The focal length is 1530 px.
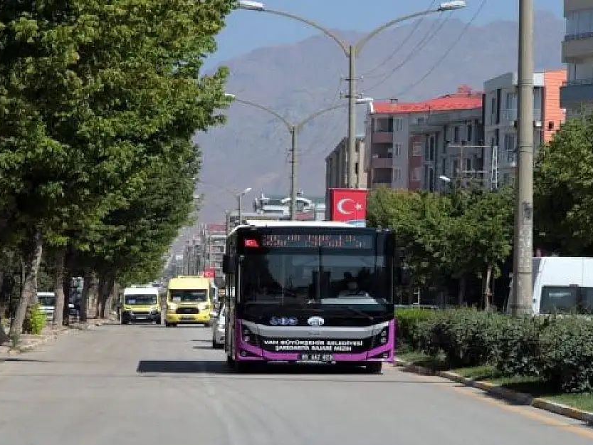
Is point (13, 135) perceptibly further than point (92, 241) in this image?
No

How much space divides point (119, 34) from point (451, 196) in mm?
55207

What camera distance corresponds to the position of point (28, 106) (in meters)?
18.5

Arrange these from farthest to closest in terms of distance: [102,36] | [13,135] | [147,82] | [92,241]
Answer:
[92,241] → [147,82] → [13,135] → [102,36]

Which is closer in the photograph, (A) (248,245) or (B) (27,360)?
(A) (248,245)

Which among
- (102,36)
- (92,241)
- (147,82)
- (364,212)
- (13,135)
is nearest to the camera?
(102,36)

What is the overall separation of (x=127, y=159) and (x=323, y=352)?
8.13 m

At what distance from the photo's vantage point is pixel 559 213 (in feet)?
205

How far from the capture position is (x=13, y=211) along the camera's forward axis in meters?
34.8

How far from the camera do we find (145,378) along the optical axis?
1089 inches

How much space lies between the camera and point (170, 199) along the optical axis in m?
70.2

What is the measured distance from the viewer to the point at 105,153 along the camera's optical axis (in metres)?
32.8

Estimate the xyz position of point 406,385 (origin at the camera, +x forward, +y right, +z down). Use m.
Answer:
(25.67, 1.84, 2.73)

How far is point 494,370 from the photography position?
85.7 feet

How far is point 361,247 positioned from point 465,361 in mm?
2886

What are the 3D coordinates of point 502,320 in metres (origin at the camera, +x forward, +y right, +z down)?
(25.46, 3.42, 1.63)

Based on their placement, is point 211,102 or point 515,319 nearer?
point 515,319

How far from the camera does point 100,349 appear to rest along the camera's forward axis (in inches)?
1750

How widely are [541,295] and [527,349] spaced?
11.5 m

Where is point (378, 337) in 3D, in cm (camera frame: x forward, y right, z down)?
(2806, 150, 210)

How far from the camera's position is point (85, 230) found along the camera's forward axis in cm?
5306

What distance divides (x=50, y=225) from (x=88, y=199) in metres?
3.12

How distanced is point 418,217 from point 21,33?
194 ft
